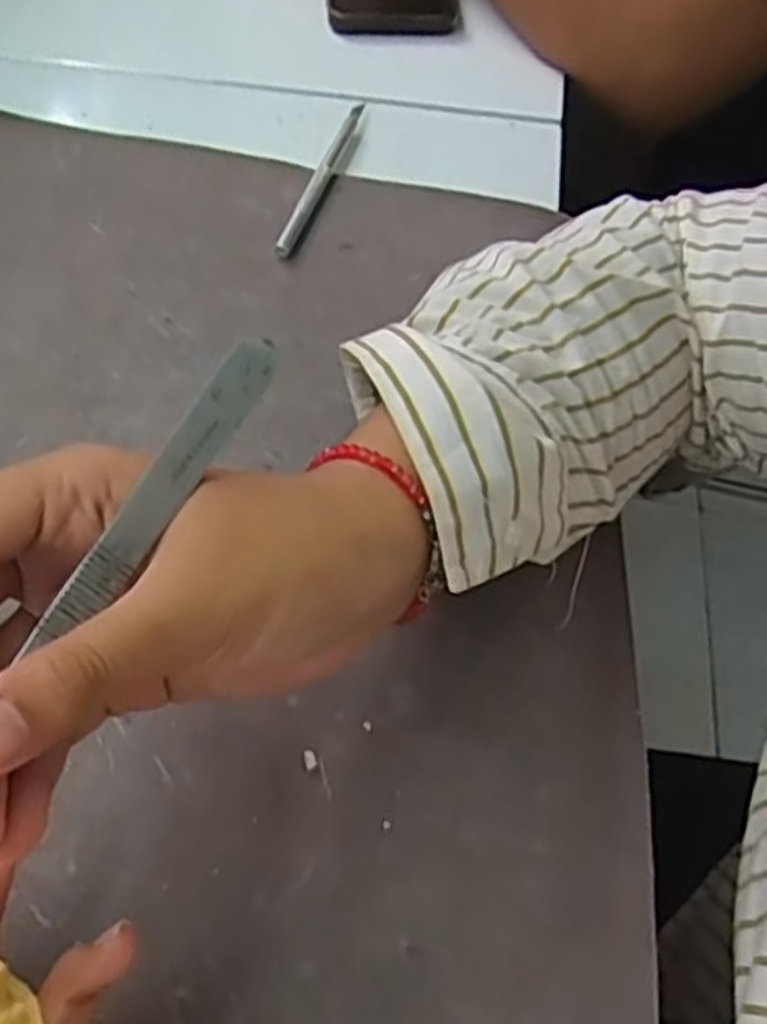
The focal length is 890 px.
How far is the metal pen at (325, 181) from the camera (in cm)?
44.9
